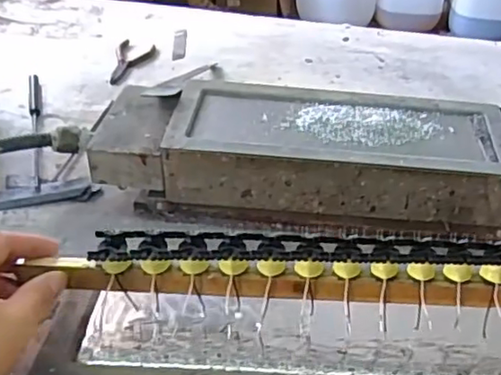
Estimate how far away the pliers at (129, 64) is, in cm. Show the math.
Opposite edges: (108, 81), (155, 45)
Real size across the line of sight: about 8.3 cm
Size in pixels = sqrt((155 - 108)^2 + (81 - 45)^2) = 59 px
Focal length: about 610 px
Distance from the camera = focal length * real size / size in pixels = 610 * 8.3 / 59 = 85.8 cm
